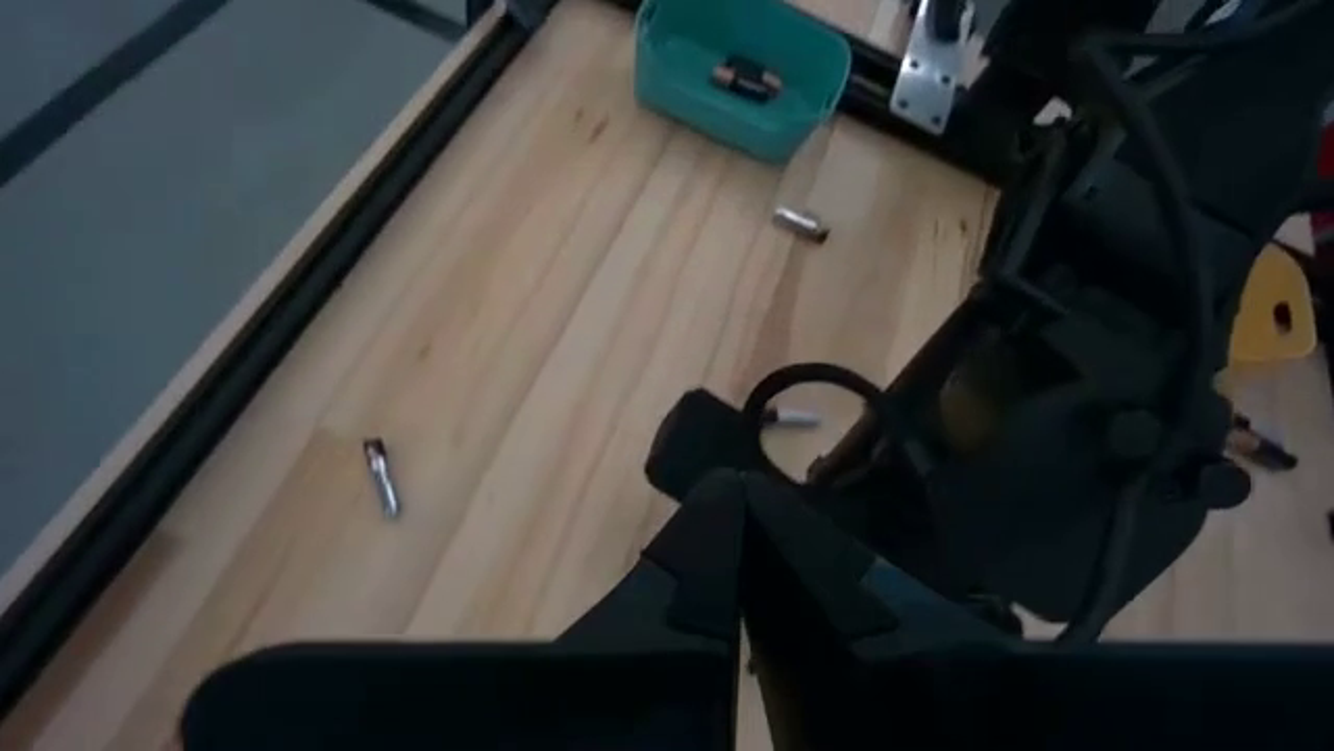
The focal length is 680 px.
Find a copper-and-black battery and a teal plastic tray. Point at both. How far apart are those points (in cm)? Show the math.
Copper-and-black battery: pixel (743, 76), depth ~ 53.5 cm
Teal plastic tray: pixel (693, 32), depth ~ 54.3 cm
Difference across the image ~ 5.6 cm
Depth difference = 54.3 - 53.5 = 0.8 cm
Straight-line distance = sqrt(difference across the image**2 + depth difference**2) = sqrt(5.6**2 + 0.8**2) = 5.7 cm
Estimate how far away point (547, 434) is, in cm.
39.4
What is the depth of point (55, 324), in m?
1.15
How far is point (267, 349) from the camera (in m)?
0.36
